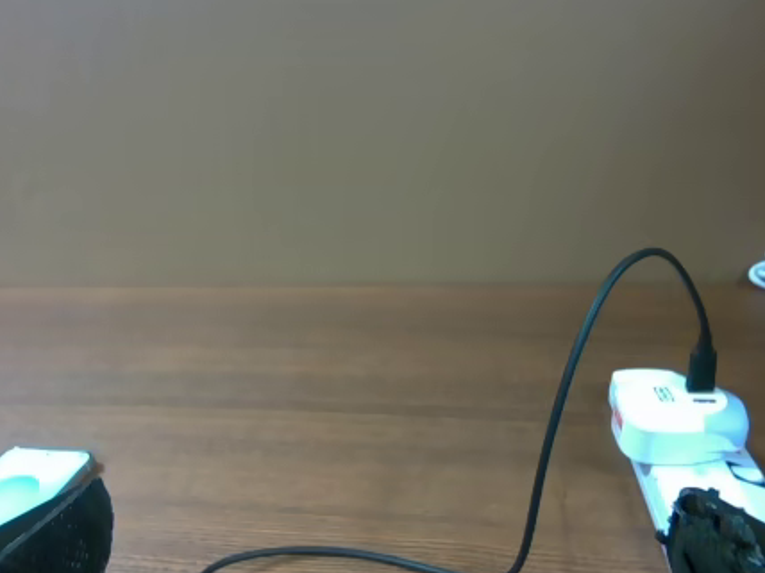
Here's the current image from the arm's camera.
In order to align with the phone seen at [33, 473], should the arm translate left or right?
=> left
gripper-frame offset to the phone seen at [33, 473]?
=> 23.5 centimetres left, 18.6 centimetres down, 22.1 centimetres forward.
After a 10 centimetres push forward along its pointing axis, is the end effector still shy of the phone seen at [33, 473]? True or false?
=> True.
